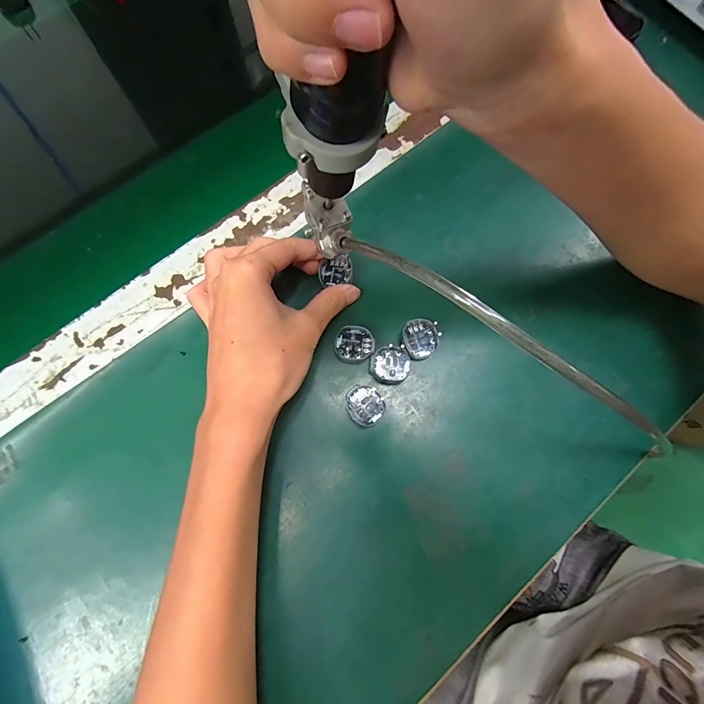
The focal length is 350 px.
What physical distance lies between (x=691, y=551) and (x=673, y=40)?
4.012 feet

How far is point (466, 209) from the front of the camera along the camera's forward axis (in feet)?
0.913

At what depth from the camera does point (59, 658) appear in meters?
0.212

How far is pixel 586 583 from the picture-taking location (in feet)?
1.156

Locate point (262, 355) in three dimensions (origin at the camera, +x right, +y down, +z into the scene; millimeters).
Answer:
(-50, 2, 197)

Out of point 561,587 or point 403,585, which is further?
point 561,587

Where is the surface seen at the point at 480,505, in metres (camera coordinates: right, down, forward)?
(0.085, 0.102, 0.234)

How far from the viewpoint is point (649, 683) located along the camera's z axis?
23.4cm

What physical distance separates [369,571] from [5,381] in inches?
11.36

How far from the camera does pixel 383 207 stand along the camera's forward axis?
29.2 centimetres

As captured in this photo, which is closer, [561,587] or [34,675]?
[34,675]

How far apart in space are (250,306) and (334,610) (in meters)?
0.194

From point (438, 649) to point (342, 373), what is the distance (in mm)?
182

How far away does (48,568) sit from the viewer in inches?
8.81

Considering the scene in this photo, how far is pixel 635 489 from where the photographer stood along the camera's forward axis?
3.368 ft

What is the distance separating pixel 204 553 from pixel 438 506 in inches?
5.66

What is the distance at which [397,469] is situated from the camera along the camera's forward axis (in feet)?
0.792

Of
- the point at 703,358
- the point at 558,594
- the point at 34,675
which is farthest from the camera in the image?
the point at 558,594

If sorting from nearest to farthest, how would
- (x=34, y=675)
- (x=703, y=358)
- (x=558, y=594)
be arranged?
(x=34, y=675)
(x=703, y=358)
(x=558, y=594)

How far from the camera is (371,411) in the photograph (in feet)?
0.798

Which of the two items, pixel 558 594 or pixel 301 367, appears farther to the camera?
pixel 558 594

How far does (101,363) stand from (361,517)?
0.215 metres

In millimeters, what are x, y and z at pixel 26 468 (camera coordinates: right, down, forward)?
(-217, 78, 235)
